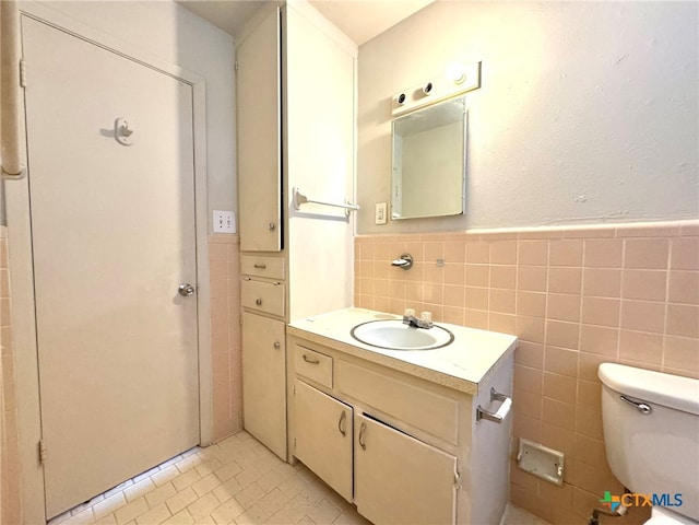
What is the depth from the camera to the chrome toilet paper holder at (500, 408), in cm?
83.6
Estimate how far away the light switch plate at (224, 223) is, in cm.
160.7
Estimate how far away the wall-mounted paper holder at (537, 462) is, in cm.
113.2
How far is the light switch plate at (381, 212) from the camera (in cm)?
159.1
